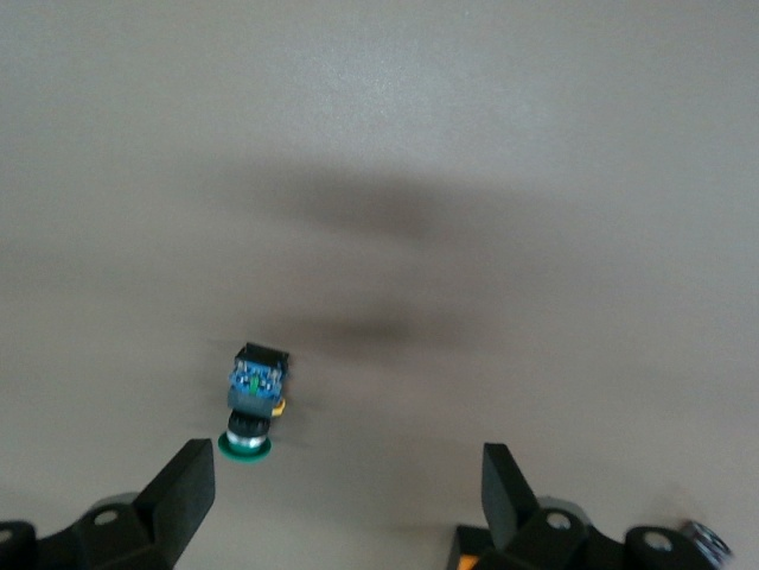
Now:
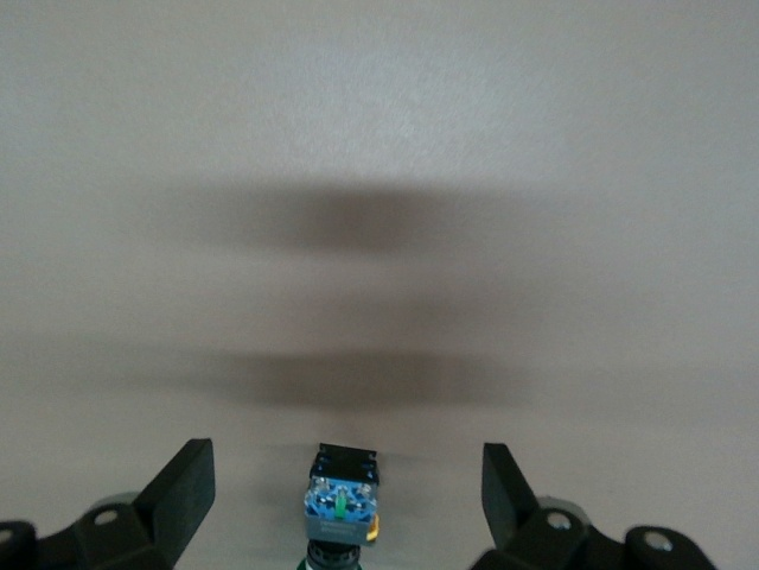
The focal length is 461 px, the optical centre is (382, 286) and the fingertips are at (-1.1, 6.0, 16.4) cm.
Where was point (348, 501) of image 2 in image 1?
[259, 382]
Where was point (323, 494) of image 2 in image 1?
[241, 374]
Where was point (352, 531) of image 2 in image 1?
[261, 406]
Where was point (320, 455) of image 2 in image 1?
[245, 349]
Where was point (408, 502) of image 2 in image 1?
[315, 396]
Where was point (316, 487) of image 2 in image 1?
[237, 368]
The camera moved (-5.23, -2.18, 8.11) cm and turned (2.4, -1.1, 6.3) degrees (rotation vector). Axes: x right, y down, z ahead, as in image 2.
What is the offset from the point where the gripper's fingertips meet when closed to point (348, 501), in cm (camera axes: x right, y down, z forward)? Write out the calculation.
Match in image 1: (259, 382)
Lens distortion: small
Corrected for the turn = (259, 382) rotated by (-2.4, 1.1, -6.3) degrees = (280, 414)
Shift in y = 414 − 501 = -87 px
Pixels from centre = 414 − 286 = 128 px
Depth = (focal length × move down − pixels from centre × move ahead) ÷ shift = (461 × (-2.18) − 128 × 8.11) ÷ (-87) = (-1004.98 − 1038.08) ÷ (-87) = -2043.06 ÷ (-87) = 23.5 cm
Right of the camera = (x − centre x) × depth ÷ focal length = (348 − 382) × 23.5 ÷ 461 = -1.7 cm
Down from the camera = (y − centre y) × depth ÷ focal length = (501 − 286) × 23.5 ÷ 461 = 11.0 cm
From the fingertips = (right, down, depth) − fingertips = (-1.7, 11.0, 23.5) − (-1.1, 6.0, 16.4) = (-0.6, 5.0, 7.1) cm
Between the fingers? no
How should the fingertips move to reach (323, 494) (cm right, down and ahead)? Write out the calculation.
Match in image 1: (241, 374)
Lens distortion: small
Corrected for the turn = (241, 374) rotated by (-2.4, 1.1, -6.3) degrees = (261, 408)
Shift in y = 408 − 494 = -86 px
Pixels from centre = 408 − 286 = 122 px
Depth = (focal length × move down − pixels from centre × move ahead) ÷ shift = (461 × (-2.18) − 122 × 8.11) ÷ (-86) = (-1004.98 − 989.42) ÷ (-86) = -1994.4 ÷ (-86) = 23.2 cm
Right of the camera = (x − centre x) × depth ÷ focal length = (323 − 382) × 23.2 ÷ 461 = -3.0 cm
Down from the camera = (y − centre y) × depth ÷ focal length = (494 − 286) × 23.2 ÷ 461 = 10.5 cm
From the fingertips = (right, down, depth) − fingertips = (-3.0, 10.5, 23.2) − (-1.1, 6.0, 16.4) = (-1.9, 4.5, 6.8) cm
Between the fingers? no
